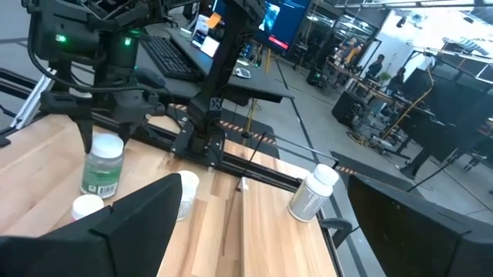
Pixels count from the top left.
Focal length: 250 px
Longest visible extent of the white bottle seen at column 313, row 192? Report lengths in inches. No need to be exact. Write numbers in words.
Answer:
Six inches
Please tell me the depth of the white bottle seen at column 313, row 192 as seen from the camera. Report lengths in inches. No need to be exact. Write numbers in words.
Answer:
Twenty-one inches
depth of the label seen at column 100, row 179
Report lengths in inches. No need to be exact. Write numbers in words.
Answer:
Seventeen inches
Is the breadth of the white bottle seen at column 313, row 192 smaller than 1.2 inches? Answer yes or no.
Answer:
No
